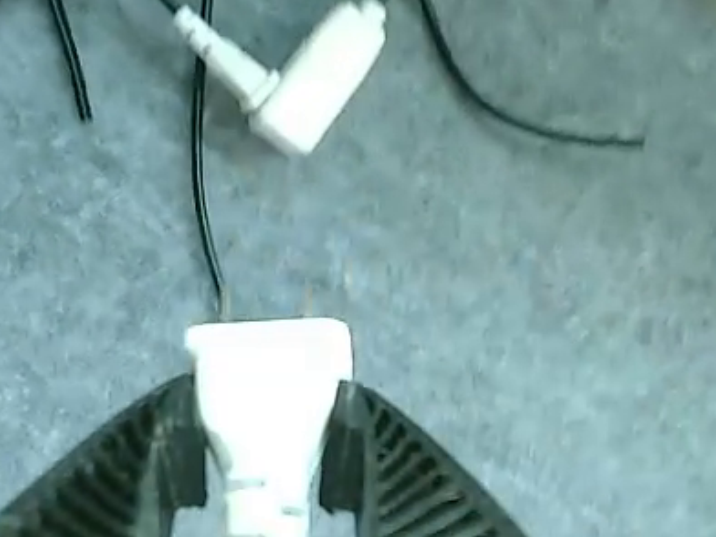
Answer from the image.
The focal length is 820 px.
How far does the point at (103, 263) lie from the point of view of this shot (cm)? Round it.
~27 cm.
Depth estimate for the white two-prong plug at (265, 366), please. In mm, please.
~122 mm.
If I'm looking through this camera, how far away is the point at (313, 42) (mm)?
~260 mm.
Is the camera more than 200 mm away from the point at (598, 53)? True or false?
True.
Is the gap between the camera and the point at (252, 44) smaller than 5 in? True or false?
False.
